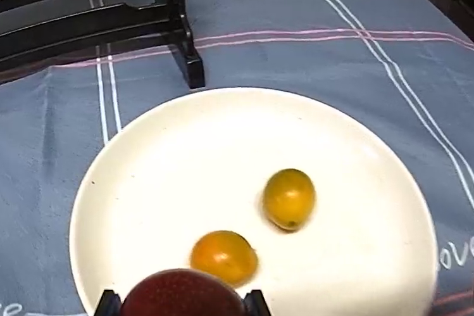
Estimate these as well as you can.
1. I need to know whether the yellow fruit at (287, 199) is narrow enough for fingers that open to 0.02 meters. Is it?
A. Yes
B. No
B
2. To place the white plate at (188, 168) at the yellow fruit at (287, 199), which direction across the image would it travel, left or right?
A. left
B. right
B
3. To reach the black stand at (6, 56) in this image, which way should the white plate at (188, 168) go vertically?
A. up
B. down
A
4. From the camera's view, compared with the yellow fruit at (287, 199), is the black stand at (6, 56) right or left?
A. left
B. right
A
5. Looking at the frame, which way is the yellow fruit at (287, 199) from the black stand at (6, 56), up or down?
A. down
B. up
A
